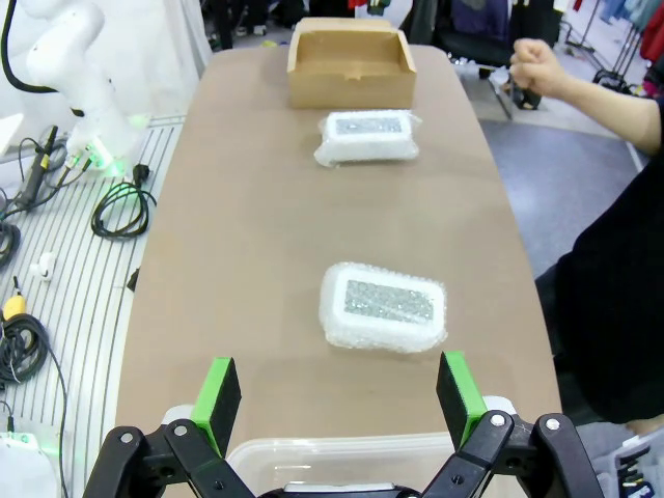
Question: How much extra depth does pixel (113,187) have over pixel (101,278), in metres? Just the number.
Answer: 0.119

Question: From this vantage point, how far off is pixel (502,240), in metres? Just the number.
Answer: 0.554

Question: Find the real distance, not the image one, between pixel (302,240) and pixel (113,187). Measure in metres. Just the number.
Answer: 0.552

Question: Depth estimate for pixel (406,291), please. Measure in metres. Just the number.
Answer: 0.445

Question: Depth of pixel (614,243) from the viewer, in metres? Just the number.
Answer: 0.494

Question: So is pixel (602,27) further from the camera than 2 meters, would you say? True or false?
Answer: True

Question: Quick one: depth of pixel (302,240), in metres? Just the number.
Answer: 0.553

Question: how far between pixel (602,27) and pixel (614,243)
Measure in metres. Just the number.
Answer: 5.095

